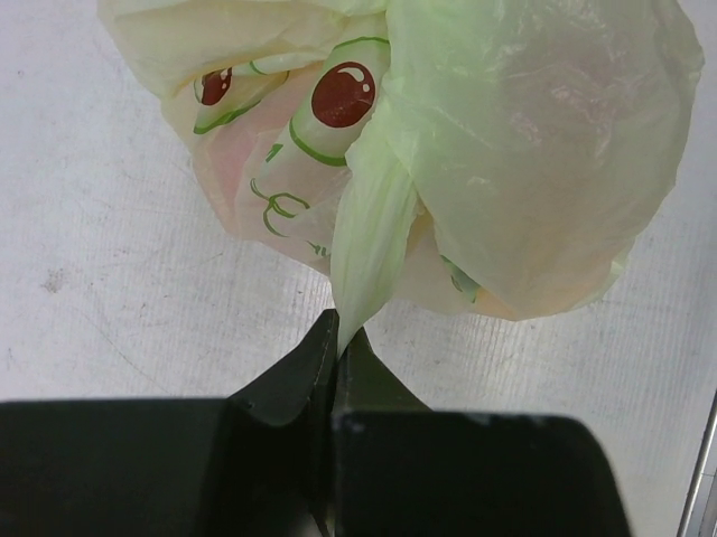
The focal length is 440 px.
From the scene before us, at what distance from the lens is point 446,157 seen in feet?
0.41

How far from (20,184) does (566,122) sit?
0.34 m

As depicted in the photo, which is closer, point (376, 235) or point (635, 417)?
point (376, 235)

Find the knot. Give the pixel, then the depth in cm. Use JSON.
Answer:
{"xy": [379, 168], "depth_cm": 12.3}

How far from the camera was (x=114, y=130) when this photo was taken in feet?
0.95

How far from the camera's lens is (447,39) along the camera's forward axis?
11.7 cm

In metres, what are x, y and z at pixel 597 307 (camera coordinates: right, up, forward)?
(0.151, -0.021, 0.273)

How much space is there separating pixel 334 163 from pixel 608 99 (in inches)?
3.73

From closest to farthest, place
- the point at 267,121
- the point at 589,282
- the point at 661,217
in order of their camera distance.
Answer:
the point at 589,282
the point at 267,121
the point at 661,217

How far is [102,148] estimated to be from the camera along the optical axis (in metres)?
0.29

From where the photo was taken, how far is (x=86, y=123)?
290mm

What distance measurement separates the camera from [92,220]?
295mm

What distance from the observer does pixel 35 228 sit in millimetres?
298

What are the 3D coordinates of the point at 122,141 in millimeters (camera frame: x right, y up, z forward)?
(-154, 87, 289)

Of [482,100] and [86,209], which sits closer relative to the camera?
[482,100]

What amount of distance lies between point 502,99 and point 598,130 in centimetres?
3.1

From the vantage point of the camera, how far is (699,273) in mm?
268

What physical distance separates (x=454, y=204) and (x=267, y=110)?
0.10 meters
